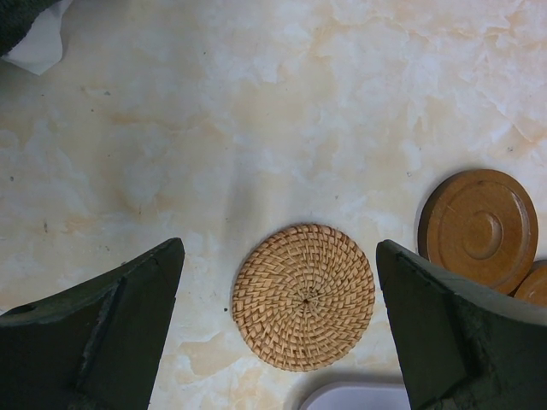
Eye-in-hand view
When the marbled counter @ (257, 102) and the spot at pixel (135, 291) are compared by distance to the camera, the closer is the spot at pixel (135, 291).
From the viewpoint of this photo, the smooth brown coaster @ (479, 229) is 27 centimetres away.
In this image, the depth of the woven coaster @ (303, 295) is roughly 24 centimetres.
distance from the woven coaster @ (303, 295) to the smooth brown coaster @ (479, 229) is roughly 15 centimetres
